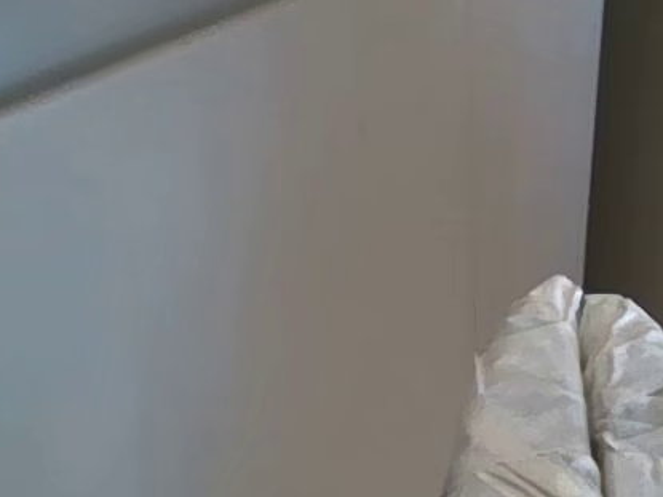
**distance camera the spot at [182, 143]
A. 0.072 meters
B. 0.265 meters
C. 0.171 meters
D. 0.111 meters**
B.

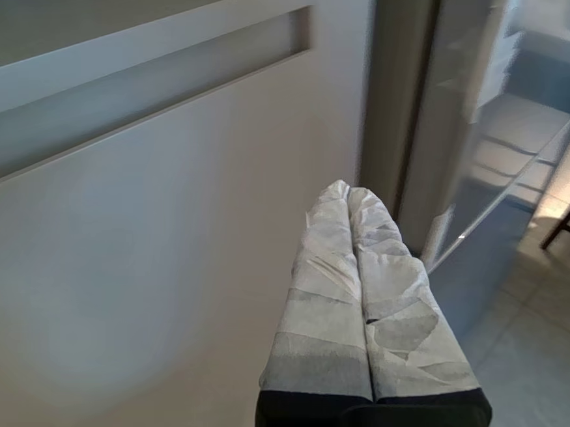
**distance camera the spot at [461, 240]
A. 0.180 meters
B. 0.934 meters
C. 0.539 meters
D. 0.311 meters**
C.

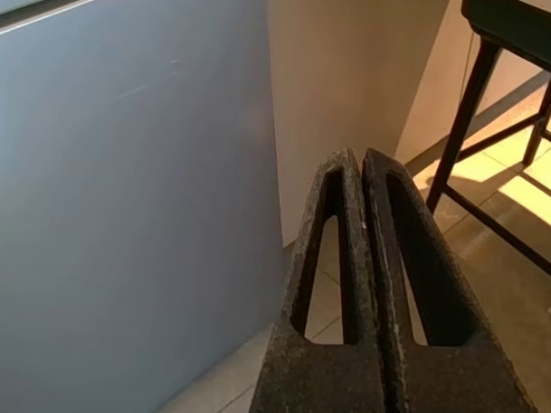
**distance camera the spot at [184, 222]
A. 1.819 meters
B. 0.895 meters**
B.

